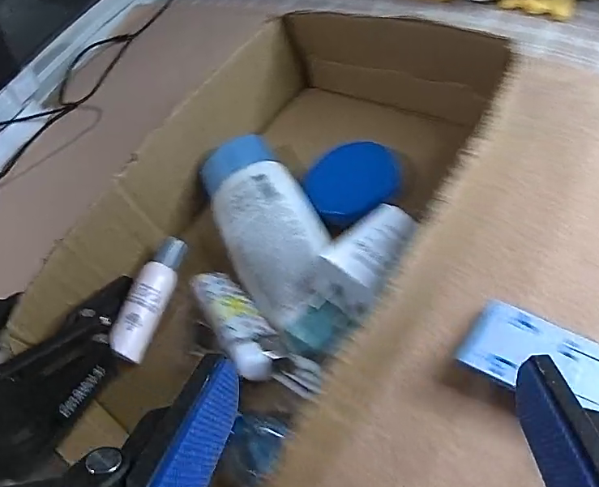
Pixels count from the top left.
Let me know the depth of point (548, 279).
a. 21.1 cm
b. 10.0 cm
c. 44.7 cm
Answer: a
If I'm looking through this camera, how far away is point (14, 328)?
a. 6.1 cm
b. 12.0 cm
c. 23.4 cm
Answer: c
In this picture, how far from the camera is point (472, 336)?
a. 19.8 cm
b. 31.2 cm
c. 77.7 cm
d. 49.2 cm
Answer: a
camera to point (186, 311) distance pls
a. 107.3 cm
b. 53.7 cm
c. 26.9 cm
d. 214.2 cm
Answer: c
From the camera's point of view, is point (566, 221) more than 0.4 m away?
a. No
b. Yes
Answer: a
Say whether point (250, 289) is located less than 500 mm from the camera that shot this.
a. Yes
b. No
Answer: a
